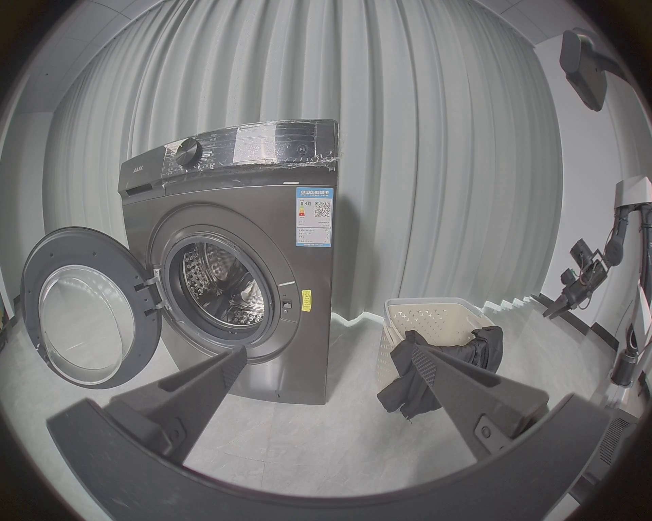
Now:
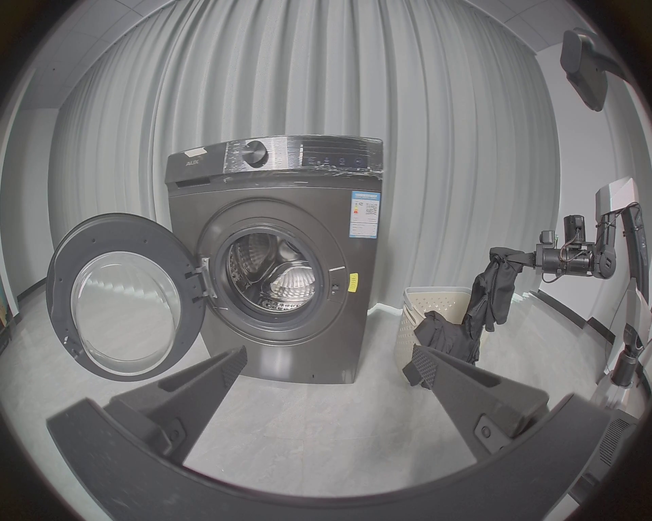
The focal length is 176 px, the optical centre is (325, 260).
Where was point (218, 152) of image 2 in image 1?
[159, 155]
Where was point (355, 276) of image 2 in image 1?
[307, 293]
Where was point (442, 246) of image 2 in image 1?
[435, 249]
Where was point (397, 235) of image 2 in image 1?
[384, 237]
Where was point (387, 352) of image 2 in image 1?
[368, 368]
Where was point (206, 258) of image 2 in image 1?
[157, 269]
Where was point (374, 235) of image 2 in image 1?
[327, 243]
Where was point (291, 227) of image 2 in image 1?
[231, 235]
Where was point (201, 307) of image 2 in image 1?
[155, 319]
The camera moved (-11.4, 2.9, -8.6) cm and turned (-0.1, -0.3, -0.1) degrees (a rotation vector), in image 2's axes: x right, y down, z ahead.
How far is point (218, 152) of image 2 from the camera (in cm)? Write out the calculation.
Match in image 1: (159, 155)
Lens distortion: too large to triangulate
Depth ≈ 36.2 cm
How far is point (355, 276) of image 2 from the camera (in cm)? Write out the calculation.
Match in image 1: (307, 293)
Lens distortion: small
Without the rotation = (307, 293) rotated by (0.1, 0.3, 0.1) degrees = (308, 293)
Shift in x = 308 - 355 = -47 px
Pixels from centre = 308 - 325 = -17 px
Depth = (focal length × move right - pixels from centre × move ahead) / shift = (176 × (-11.4) - (-17) × (-8.6)) / (-47) = (-2006.4 - 146.2) / (-47) = -2152.6 / (-47) = 45.8 cm
